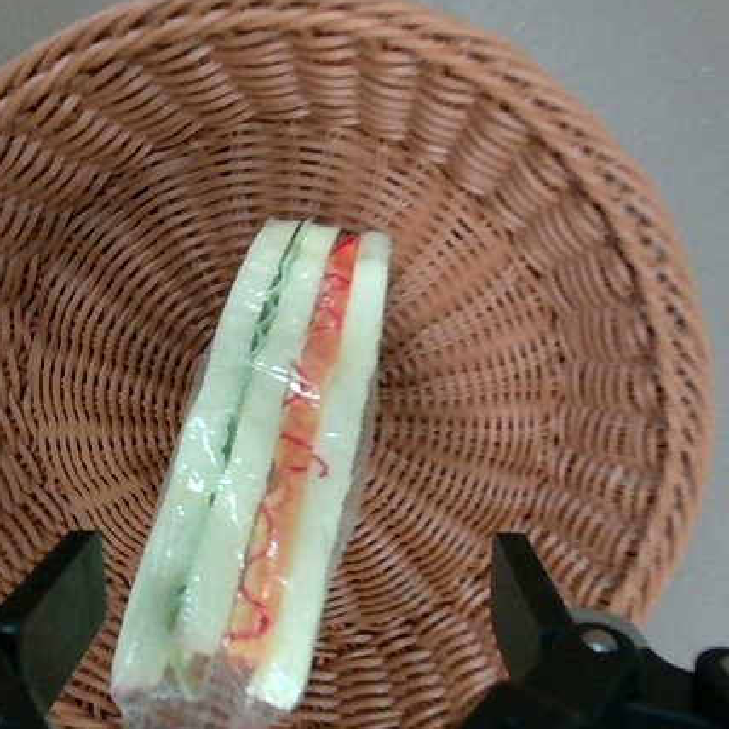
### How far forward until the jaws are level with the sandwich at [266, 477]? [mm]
20 millimeters

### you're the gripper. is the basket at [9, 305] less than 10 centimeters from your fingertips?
No

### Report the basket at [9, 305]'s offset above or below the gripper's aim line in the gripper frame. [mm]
46 millimeters up

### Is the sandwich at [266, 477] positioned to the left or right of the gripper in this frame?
Left

